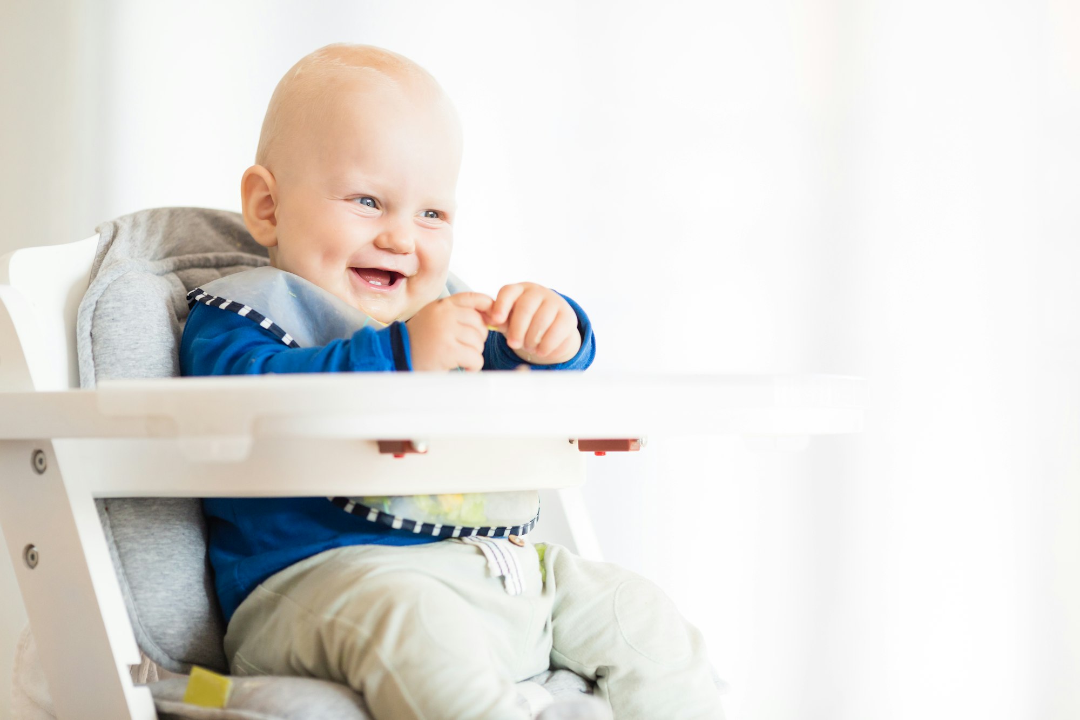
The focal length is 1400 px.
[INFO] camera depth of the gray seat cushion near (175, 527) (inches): 34.8
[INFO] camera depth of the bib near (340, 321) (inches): 37.2
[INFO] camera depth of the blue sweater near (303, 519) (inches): 34.9
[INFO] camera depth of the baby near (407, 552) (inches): 33.6
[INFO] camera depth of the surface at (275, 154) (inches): 39.4
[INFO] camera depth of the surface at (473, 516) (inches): 35.2
